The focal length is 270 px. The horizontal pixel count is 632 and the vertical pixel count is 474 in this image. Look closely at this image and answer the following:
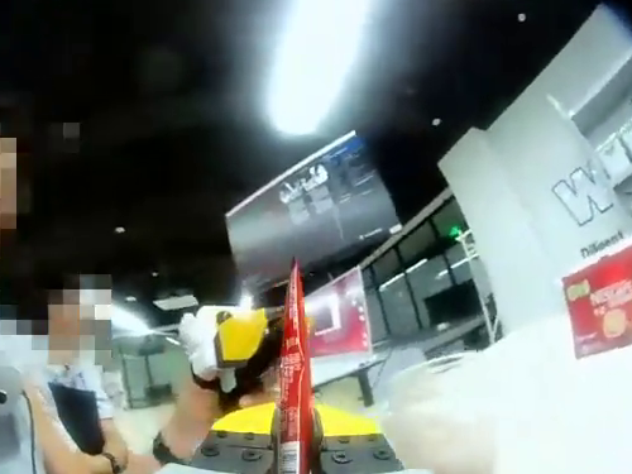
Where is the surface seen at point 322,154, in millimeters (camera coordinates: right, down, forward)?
(25, -263, 825)

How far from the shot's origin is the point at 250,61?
1556mm

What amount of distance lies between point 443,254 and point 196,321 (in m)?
3.956

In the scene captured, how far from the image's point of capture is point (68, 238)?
7.311 feet

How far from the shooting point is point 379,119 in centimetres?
225.0

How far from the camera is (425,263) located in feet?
13.023

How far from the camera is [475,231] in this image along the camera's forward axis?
243.9 cm

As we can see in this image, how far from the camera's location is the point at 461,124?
2.385m

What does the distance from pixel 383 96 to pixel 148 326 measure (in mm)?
5469

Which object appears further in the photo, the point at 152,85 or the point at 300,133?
the point at 300,133

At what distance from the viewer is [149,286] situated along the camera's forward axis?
3810mm

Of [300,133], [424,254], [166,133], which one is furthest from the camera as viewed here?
[424,254]

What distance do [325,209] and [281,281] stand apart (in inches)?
10.57

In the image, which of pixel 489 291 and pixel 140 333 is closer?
pixel 489 291

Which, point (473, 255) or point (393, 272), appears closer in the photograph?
point (473, 255)

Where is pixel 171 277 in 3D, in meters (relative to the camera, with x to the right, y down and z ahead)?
(-2.287, 0.580, 3.759)

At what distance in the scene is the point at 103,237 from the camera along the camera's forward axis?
2490mm

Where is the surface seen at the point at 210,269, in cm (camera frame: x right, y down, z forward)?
(-162.3, 47.8, 387.4)

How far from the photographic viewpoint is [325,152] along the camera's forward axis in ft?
2.700

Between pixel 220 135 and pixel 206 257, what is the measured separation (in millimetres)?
2050

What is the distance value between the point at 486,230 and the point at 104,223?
13.388 feet

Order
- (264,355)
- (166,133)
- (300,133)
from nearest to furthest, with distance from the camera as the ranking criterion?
(264,355), (166,133), (300,133)

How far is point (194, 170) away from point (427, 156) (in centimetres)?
245.8
